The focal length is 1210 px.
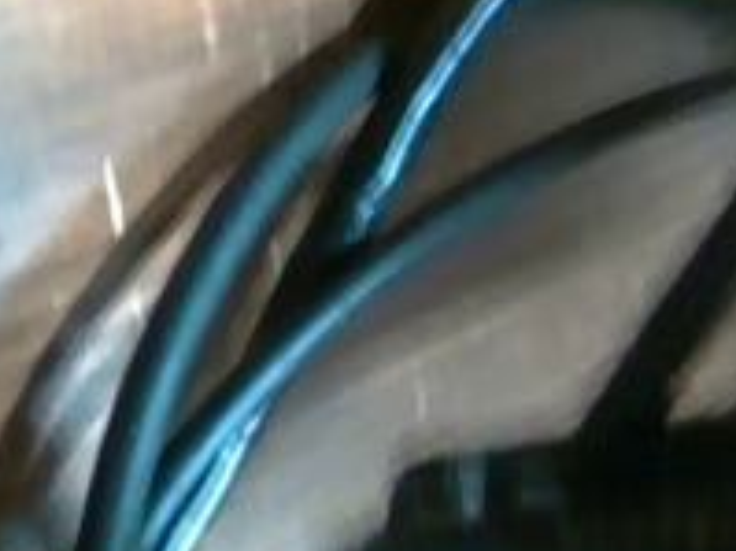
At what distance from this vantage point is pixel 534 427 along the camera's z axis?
0.142 m

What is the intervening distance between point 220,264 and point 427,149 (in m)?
0.023

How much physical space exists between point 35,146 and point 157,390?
0.023 m

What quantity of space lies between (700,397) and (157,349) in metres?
0.095

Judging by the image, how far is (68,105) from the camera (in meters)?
0.078

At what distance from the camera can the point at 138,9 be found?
3.08 inches

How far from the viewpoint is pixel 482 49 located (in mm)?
101

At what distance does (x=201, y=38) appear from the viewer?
0.273 ft

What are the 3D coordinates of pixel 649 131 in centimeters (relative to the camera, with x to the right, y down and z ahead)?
(2.7, -1.5, 12.8)

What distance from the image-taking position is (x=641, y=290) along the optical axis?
0.143 meters

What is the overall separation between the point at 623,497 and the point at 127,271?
39 millimetres

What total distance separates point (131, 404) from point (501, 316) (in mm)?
48

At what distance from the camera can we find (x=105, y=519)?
90 millimetres

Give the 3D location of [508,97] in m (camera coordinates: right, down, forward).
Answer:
(0.012, -0.016, 0.110)

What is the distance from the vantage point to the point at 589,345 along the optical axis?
141 millimetres

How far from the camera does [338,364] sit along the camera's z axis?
112 mm

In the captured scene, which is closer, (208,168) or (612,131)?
(208,168)

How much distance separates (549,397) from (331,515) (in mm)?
31

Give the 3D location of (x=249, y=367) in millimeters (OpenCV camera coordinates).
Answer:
(-10, 8, 100)
